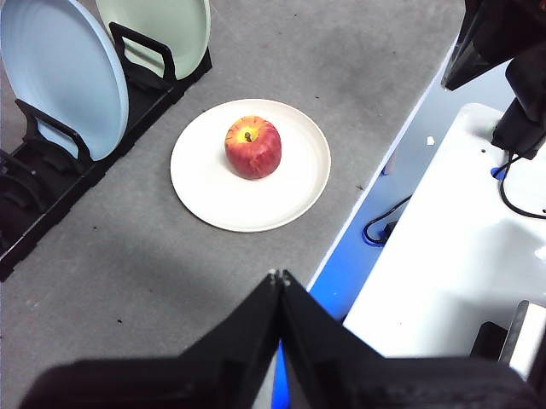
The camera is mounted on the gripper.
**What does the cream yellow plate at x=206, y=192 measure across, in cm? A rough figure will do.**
Around 21 cm across.

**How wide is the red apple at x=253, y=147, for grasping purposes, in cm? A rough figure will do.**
Roughly 7 cm.

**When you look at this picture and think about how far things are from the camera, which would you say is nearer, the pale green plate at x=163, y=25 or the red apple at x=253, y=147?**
Pretty sure it's the red apple.

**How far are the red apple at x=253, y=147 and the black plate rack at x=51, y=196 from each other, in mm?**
Approximately 249 mm.

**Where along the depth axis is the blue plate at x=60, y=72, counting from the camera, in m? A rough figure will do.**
Looks like 0.47 m.

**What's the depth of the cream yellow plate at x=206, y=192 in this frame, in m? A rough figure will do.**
It's 0.49 m away.

